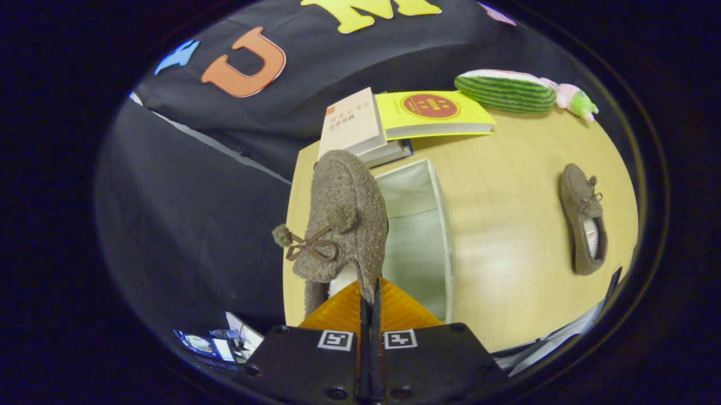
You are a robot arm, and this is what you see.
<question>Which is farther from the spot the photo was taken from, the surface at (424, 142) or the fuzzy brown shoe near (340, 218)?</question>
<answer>The surface at (424, 142) sits farther back.</answer>
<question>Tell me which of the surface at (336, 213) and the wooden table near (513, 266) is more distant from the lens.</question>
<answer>I think the wooden table near (513, 266).</answer>
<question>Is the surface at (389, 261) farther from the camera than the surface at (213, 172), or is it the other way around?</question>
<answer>The surface at (213, 172), it's more distant.</answer>
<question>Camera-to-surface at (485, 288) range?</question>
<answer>It's roughly 9.1 inches from the lens.</answer>
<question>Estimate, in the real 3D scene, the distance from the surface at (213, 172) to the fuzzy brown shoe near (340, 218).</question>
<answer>Somewhere around 35.2 inches.</answer>
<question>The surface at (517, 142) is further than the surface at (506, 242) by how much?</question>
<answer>The surface at (517, 142) sits 2.0 inches further back.</answer>
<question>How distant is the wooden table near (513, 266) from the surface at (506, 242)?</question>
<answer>Around 2.2 inches, point to point.</answer>
